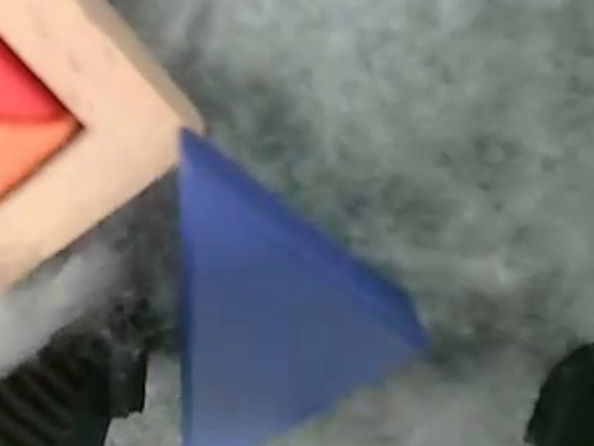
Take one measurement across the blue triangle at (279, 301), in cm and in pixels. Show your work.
True size ≈ 3.2 cm
Edge pixels: (179, 305), (406, 298)
Apparent size = √((406 − 179)² + (305 − 298)²) = 227 px
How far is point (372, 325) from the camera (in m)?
0.095
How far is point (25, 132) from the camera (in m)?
0.086
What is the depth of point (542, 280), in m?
0.106
